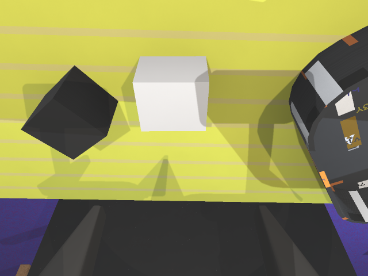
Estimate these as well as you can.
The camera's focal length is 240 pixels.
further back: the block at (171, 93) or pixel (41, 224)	pixel (41, 224)
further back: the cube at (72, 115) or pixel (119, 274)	pixel (119, 274)
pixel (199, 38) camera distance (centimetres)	16.8
